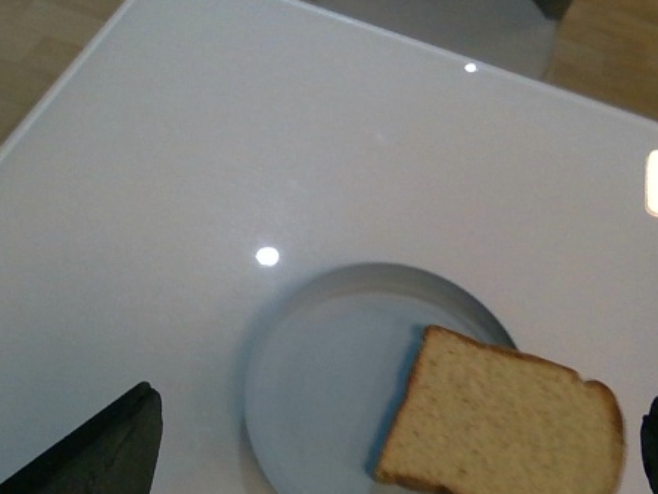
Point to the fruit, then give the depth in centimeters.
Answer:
I don't see any fruit in this image.
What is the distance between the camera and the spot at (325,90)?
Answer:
Looking through the camera, the spot at (325,90) is about 59.1 cm away.
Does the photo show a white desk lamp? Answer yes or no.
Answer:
No
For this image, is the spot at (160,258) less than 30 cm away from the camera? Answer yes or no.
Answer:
No
